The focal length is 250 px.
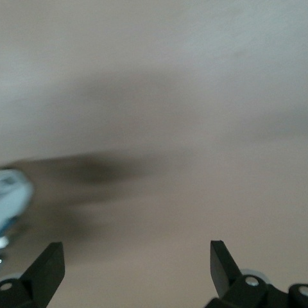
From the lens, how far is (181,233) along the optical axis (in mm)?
388

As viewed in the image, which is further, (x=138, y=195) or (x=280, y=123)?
(x=138, y=195)

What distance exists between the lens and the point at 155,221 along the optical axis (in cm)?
38.3

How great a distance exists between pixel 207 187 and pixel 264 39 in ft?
0.662

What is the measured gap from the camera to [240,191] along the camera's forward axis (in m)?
0.357

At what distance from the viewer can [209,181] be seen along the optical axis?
355 mm

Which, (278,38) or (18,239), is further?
(18,239)

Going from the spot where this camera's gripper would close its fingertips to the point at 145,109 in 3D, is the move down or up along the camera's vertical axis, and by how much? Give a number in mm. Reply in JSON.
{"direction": "up", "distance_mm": 118}

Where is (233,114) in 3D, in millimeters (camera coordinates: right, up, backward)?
(103, 51, -320)

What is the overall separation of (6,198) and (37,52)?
0.187m

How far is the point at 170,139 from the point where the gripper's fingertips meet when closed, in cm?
19.3

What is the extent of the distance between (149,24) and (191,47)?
56 mm

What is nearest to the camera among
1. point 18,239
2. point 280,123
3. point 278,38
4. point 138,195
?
point 278,38

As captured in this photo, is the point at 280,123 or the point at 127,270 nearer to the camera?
the point at 280,123

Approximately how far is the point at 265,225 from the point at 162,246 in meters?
0.162

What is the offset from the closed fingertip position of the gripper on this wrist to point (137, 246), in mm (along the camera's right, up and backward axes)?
(-15, -89, -237)

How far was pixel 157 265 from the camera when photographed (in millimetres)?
413

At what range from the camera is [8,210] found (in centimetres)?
31.4

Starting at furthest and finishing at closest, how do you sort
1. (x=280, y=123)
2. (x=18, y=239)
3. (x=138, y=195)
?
(x=18, y=239), (x=138, y=195), (x=280, y=123)

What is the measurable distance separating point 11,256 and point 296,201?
1.538ft

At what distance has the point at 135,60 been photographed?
30.3 cm

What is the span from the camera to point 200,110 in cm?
32.0

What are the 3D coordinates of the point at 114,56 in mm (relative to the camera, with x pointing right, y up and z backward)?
(-49, 120, -303)

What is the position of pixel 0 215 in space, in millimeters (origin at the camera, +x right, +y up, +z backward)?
(-186, -75, -297)

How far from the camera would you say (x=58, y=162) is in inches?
14.02

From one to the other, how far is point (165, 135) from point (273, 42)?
0.169 m

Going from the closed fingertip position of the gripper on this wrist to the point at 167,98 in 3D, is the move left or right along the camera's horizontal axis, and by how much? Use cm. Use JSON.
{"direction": "right", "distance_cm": 2.9}
